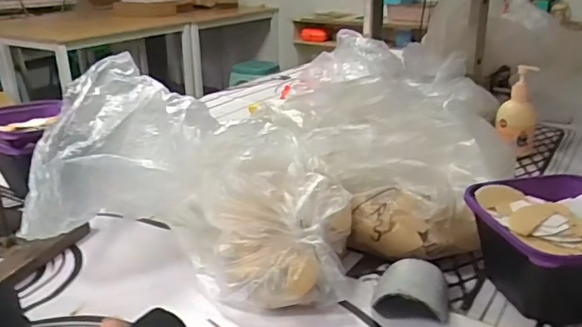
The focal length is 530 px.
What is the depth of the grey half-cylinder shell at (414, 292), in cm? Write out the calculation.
Opposite edges: (372, 297), (448, 297)
True span ~ 8.9 cm
Apparent span = 448 - 372 = 76 px
Depth = focal length * true span / apparent span = 530 * 8.9 / 76 = 62.1 cm
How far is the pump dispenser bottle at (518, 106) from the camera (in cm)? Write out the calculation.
Opposite edges: (527, 65), (517, 157)
True span ~ 17.9 cm
Apparent span = sqrt((527 - 517)**2 + (157 - 65)**2) = 93 px
Depth = focal length * true span / apparent span = 530 * 17.9 / 93 = 102.0 cm
